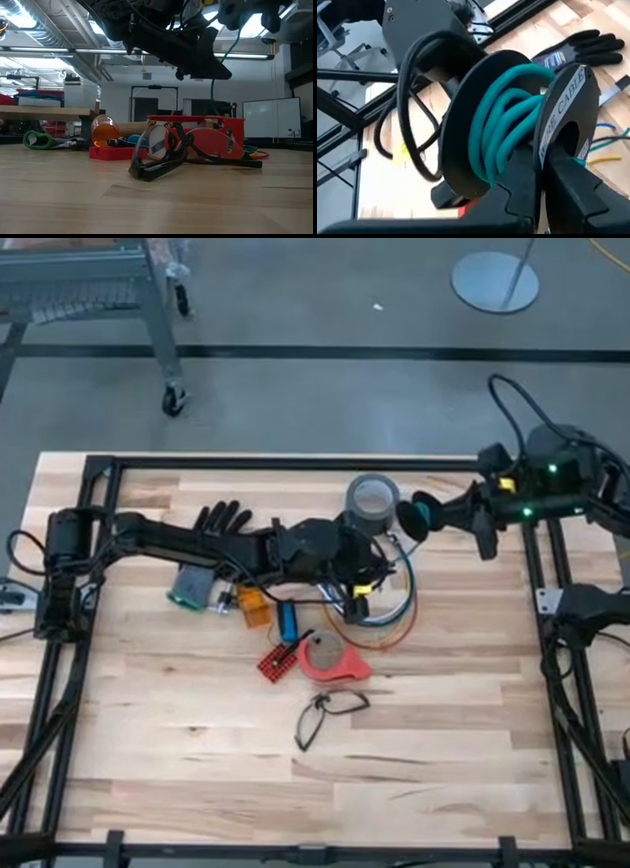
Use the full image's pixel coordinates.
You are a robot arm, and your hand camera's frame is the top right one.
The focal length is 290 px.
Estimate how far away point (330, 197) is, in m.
2.062
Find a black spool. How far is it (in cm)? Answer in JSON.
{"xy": [457, 135], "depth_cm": 11.5}
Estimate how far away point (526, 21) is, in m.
0.748
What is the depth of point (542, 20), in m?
0.717
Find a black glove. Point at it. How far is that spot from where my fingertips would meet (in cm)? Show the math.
Where the fingertips would meet: at (534, 160), depth: about 10.9 cm
Black glove: at (589, 42), depth: about 56.4 cm
Ahead = object depth - fingertip depth = 56.4 - 10.9 = 45.5 cm
Right of the fingertips: about 15.1 cm
Down from the fingertips: about -15.4 cm
Distance = sqrt(ahead^2 + right^2 + down^2) = sqrt(45.5^2 + 15.1^2 + (-15.4)^2) = 50.4 cm
